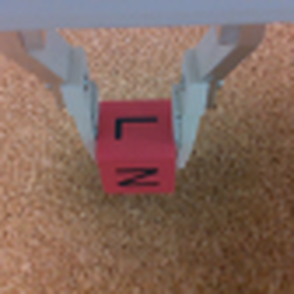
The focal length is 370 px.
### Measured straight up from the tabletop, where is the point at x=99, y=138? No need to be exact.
52 millimeters.

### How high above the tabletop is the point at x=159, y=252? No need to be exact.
0 millimeters.

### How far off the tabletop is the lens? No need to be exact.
198 millimeters.

